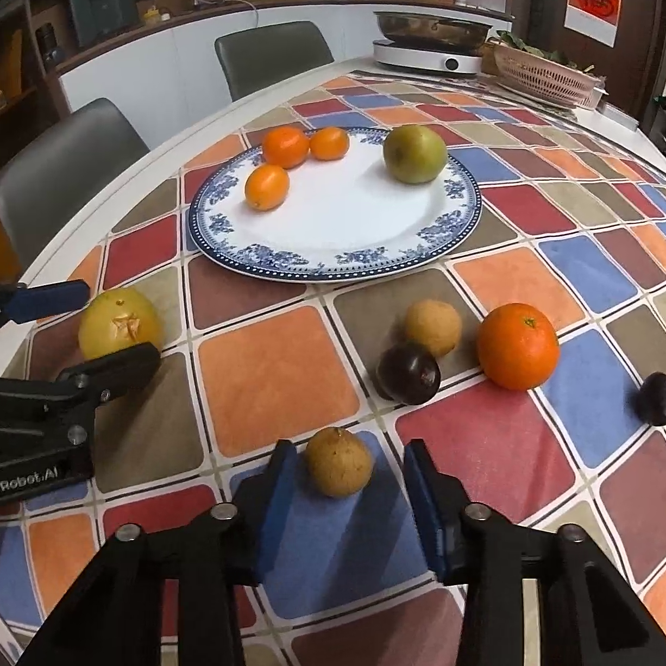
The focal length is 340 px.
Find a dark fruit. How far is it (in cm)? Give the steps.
Pixel: (409, 375)
Edges: (391, 348), (426, 401)
Apparent size = √((426 - 391)² + (401 - 348)²) = 64 px
Physical size ≈ 2.6 cm
Depth = focal length · physical size / apparent size = 340 · 2.6 / 64 = 13.8 cm
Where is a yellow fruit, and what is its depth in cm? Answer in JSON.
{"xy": [120, 319], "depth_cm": 12.6}
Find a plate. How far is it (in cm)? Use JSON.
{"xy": [346, 221], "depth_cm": 20.9}
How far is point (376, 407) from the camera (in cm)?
14.7
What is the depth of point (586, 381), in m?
0.148
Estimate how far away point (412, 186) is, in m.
0.230
